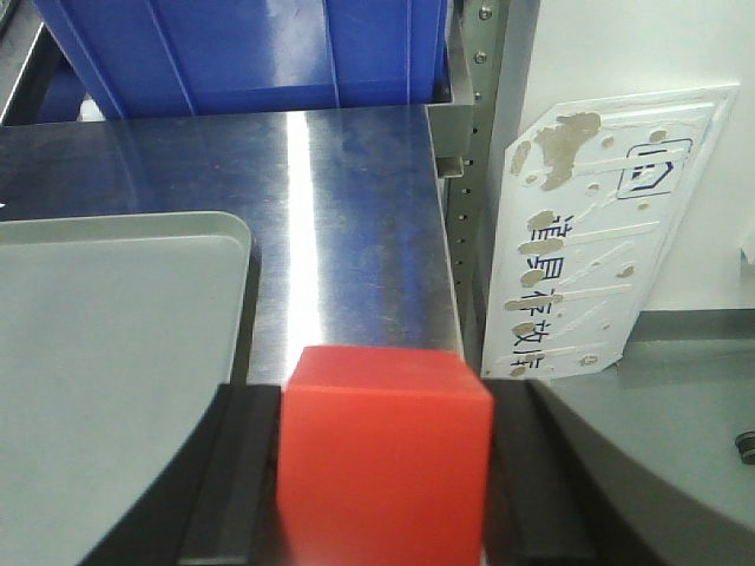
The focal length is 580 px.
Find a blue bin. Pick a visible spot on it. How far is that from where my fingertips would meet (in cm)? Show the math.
Where the fingertips would meet: pixel (378, 409), depth ≈ 12.0 cm
Blue bin: pixel (236, 54), depth ≈ 49.8 cm
Forward = object depth − fingertip depth = 49.8 − 12.0 = 37.8 cm
Right of the fingertips ≈ -12.0 cm
Down from the fingertips ≈ -20.7 cm
Distance = √(forward² + right² + down²) = √(37.8² + (-12.0)² + (-20.7)²) = 44.7 cm
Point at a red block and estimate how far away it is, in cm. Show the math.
Position in the image: (385, 453)
Edges: (278, 453), (489, 463)
Span in pixels = √((489 − 278)² + (463 − 453)²) = 211 px
Real span ≈ 3.1 cm
Distance = focal length × real span ÷ span in pixels = 580 × 3.1 ÷ 211 = 8.5 cm
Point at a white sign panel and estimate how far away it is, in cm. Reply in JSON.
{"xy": [602, 236], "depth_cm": 95.3}
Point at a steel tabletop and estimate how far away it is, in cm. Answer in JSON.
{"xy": [342, 201], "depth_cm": 44.6}
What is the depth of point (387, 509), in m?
0.084
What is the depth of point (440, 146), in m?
0.575
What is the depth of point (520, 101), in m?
0.780
